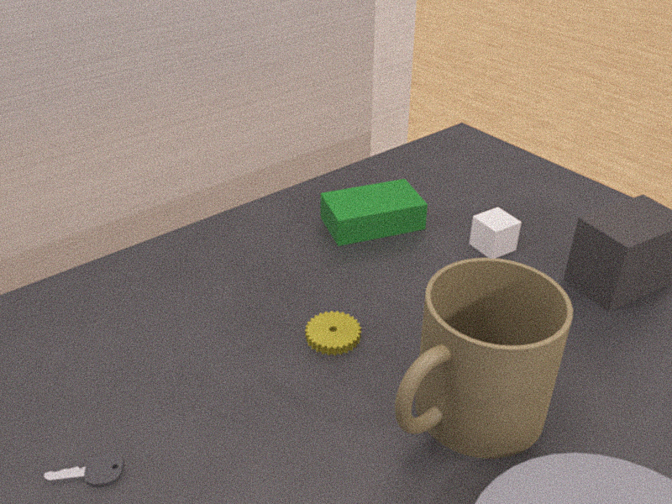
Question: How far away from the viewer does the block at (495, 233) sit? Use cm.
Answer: 59.6

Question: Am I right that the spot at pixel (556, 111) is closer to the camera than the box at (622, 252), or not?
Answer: No

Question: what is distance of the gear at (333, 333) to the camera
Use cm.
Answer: 51.9

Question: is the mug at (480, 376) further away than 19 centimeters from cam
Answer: Yes

